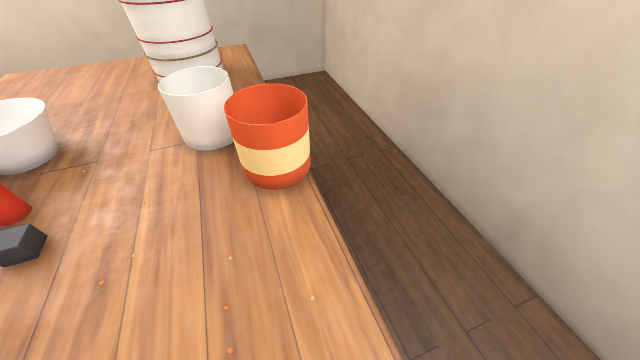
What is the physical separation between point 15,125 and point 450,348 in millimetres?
1724

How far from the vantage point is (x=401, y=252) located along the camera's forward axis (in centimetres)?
132.3

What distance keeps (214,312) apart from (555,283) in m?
1.38

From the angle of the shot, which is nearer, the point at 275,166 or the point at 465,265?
the point at 275,166

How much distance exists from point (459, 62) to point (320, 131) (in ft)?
3.66

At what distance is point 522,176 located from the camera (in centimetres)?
109.6

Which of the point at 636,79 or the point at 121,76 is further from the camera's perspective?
the point at 121,76

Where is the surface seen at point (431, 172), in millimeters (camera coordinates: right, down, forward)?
(739, -50, 1654)

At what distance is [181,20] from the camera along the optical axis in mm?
900

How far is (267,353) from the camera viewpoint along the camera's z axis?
1.330ft

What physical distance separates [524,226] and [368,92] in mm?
1491

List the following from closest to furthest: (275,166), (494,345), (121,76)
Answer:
(275,166)
(494,345)
(121,76)

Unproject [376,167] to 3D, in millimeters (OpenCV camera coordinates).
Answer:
(404, -89, 1784)

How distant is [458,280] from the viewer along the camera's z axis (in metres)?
1.22

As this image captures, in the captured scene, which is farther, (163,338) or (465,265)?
(465,265)

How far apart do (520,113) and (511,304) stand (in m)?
0.85

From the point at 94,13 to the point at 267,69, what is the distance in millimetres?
1431

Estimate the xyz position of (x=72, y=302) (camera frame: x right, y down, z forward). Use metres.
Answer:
(-0.460, 0.228, 0.464)

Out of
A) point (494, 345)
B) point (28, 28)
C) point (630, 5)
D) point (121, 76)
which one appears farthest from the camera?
point (28, 28)

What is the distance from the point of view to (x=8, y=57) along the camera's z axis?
197.2 cm

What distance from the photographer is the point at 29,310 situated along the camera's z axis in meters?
0.46

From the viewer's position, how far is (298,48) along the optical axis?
2698 millimetres

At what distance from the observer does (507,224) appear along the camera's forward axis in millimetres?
1226
